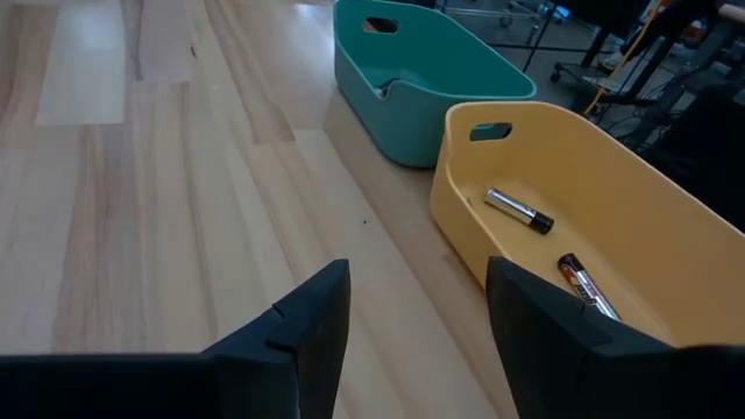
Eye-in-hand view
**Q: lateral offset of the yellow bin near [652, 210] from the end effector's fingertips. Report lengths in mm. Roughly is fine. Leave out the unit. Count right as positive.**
+130

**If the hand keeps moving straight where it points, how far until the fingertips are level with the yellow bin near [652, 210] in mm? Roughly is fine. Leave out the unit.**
84

